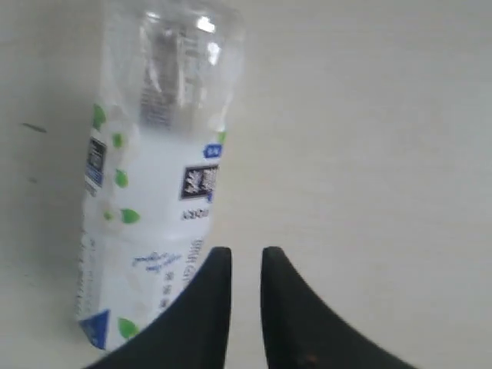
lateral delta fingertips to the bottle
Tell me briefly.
38 mm left, roughly.

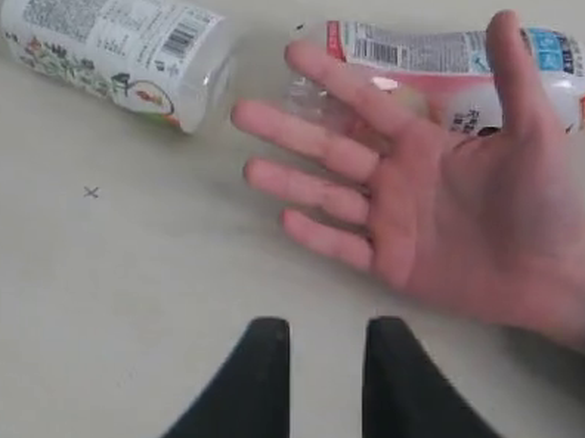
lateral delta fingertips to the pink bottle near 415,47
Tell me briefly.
55 mm right, roughly.

